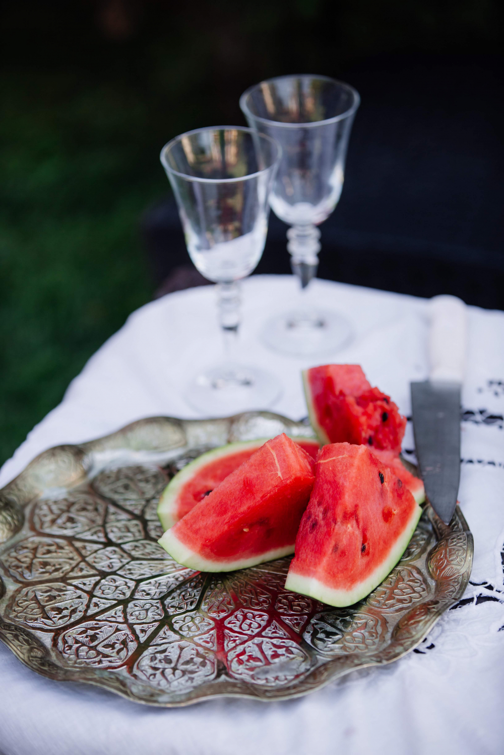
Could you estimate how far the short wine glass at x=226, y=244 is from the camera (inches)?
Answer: 27.4
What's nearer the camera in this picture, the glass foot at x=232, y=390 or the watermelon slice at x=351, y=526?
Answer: watermelon slice
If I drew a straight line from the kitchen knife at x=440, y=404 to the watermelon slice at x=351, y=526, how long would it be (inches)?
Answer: 6.0
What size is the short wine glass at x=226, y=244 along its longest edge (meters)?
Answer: 0.184
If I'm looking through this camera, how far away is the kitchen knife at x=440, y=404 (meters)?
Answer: 0.655
